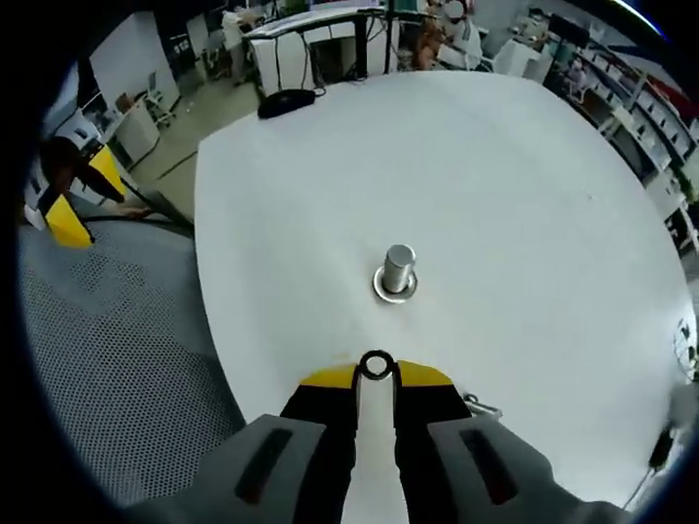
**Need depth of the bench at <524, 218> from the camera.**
23.9 centimetres

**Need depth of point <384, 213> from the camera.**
24.1 centimetres

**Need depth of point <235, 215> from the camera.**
24.7 centimetres

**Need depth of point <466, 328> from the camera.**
18.9 centimetres

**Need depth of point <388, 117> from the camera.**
32.3 centimetres

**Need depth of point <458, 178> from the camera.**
26.3 centimetres

